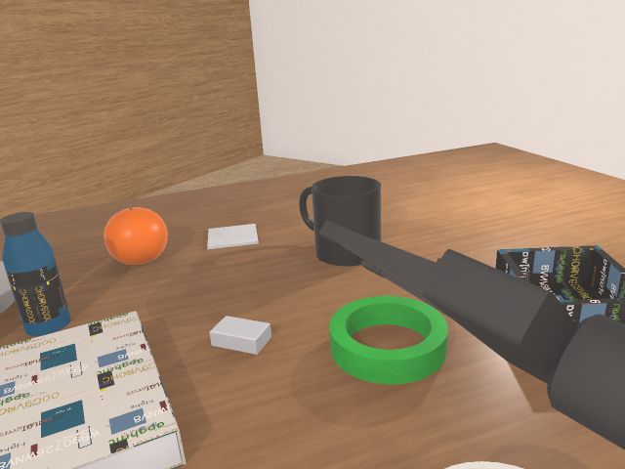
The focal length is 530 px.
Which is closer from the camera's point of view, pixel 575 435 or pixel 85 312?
pixel 575 435

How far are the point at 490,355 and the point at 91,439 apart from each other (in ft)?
1.055

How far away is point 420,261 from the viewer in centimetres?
27.0

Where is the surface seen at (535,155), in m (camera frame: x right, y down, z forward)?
(0.443, -0.156, 1.042)

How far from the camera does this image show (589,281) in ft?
1.820

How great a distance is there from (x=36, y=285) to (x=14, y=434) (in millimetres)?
188

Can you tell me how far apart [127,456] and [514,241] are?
519 millimetres

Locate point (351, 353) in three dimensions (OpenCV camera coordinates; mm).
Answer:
(32, 98, 433)

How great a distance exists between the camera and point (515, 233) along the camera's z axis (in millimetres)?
696

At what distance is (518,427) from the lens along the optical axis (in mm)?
376

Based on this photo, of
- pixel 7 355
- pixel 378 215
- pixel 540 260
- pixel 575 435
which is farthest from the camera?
pixel 378 215

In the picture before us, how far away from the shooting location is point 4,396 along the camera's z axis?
39.4cm

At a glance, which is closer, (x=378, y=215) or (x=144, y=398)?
(x=144, y=398)

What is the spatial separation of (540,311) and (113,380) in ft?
1.068

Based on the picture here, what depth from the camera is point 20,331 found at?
538mm

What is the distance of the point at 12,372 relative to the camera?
421 mm

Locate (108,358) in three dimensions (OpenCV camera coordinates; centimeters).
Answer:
(-16.7, 10.2, 43.2)

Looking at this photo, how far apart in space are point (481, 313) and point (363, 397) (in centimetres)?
22.8

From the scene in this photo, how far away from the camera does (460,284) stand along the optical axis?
0.726 ft

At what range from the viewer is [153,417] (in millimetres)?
363

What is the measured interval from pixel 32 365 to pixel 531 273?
0.482 m

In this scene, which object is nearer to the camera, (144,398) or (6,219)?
(144,398)

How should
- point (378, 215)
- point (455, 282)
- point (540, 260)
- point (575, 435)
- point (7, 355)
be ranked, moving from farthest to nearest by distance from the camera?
point (378, 215), point (540, 260), point (7, 355), point (575, 435), point (455, 282)
